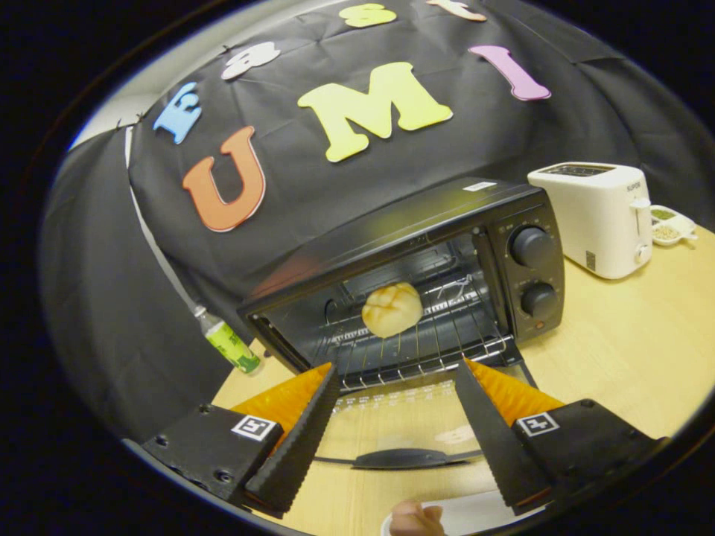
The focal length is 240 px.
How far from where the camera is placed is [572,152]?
0.41m

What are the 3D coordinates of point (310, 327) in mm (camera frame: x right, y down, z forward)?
(-65, 92, 319)

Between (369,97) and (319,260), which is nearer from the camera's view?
(319,260)

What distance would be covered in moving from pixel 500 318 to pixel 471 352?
2.03 inches

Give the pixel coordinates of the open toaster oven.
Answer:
(427, 283)

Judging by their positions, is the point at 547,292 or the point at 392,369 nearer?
the point at 547,292

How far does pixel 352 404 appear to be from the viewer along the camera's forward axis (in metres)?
0.27

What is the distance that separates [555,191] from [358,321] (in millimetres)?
374

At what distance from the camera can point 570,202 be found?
8.60 inches

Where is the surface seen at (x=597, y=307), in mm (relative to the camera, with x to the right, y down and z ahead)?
(291, 53, 186)

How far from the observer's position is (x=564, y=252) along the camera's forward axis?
29.5 cm

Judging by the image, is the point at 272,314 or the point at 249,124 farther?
the point at 249,124

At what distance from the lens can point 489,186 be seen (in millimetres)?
214

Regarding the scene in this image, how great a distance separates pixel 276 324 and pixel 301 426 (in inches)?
7.68

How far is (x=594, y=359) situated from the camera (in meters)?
0.14

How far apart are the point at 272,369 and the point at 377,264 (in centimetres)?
40.8

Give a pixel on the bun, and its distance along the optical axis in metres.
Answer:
[392, 308], 0.249 metres

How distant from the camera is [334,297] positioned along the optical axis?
0.41m

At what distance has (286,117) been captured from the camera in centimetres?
56.2
